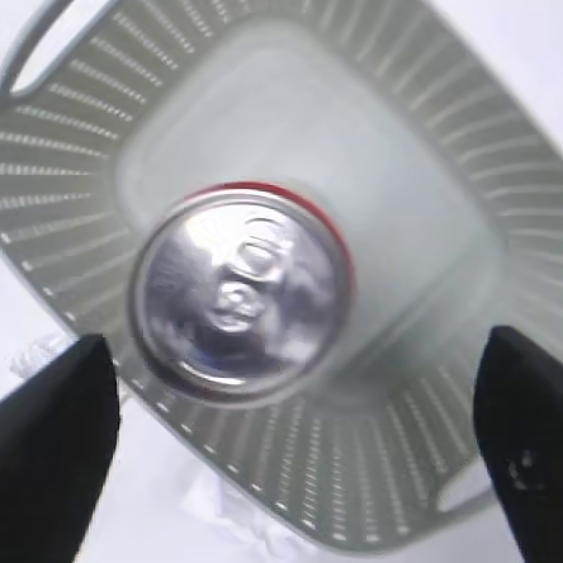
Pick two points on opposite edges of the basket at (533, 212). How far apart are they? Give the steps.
True size ≈ 16.3 cm
Edges: (130, 388), (467, 47)
Size in the image = √((467 − 130)² + (388 − 47)²) = 479 px
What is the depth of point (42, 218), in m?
0.239
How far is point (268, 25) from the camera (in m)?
0.269
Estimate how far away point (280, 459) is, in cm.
23.5
